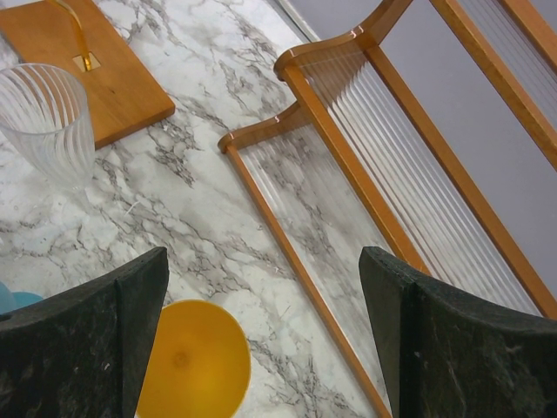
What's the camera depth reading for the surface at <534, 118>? The z-distance from the camera to the surface at <534, 118> is 224 millimeters.
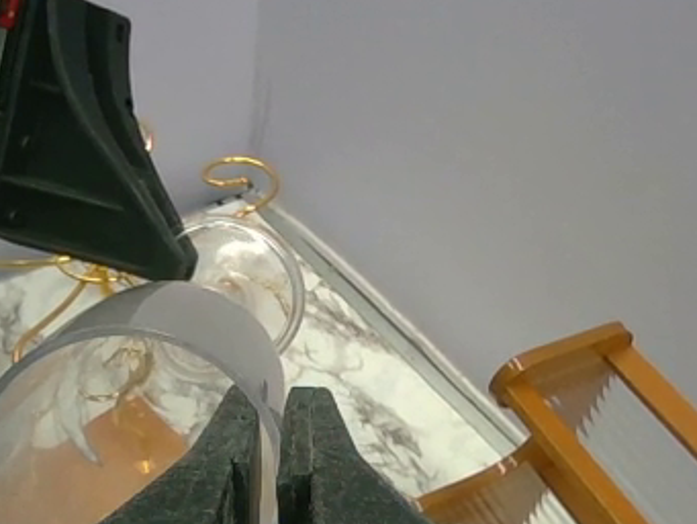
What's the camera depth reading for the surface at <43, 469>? The z-distance from the camera to the surface at <43, 469> is 158 millimeters.
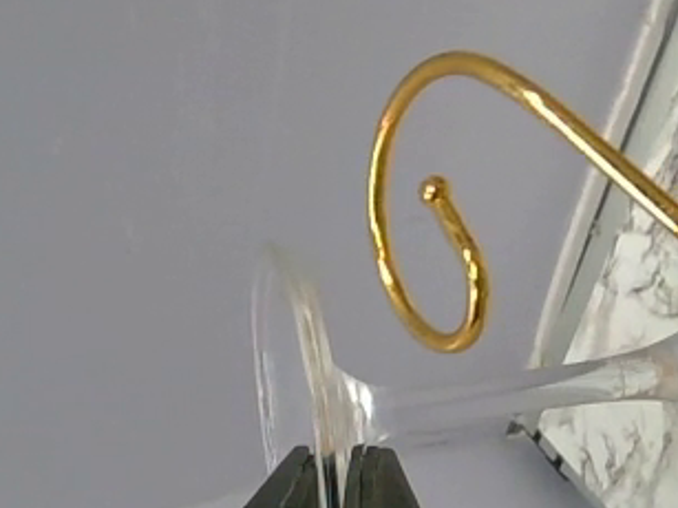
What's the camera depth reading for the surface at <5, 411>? The z-distance from the camera to the surface at <5, 411> is 499 millimeters.
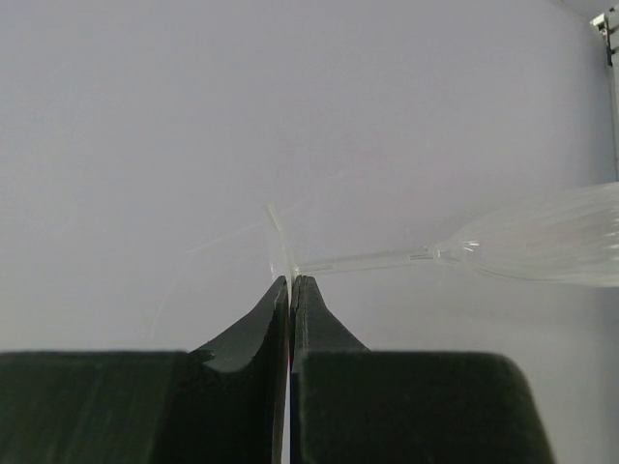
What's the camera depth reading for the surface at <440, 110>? The z-distance from the camera to the surface at <440, 110> is 373 millimeters.
